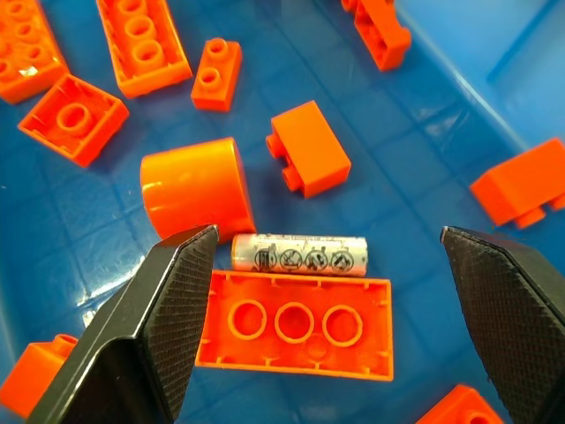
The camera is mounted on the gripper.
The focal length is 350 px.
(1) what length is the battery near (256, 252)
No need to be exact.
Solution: approximately 2 inches
